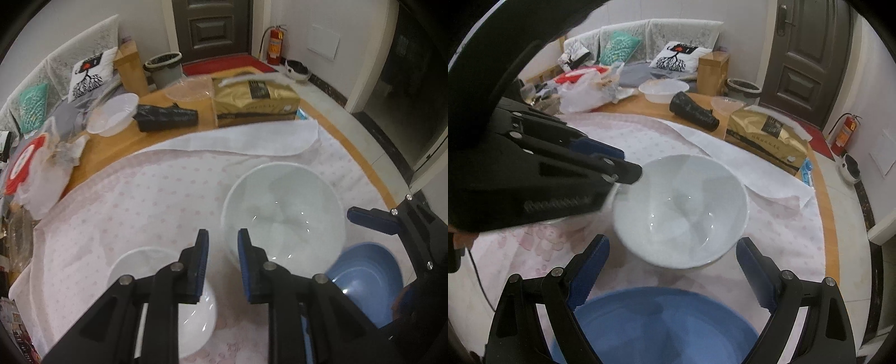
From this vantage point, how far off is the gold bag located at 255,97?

That's 0.253m.

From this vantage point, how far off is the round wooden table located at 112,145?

That's 0.298m.

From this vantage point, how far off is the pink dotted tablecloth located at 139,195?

That's 0.240m.

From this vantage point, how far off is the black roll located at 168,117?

That's 0.281m.

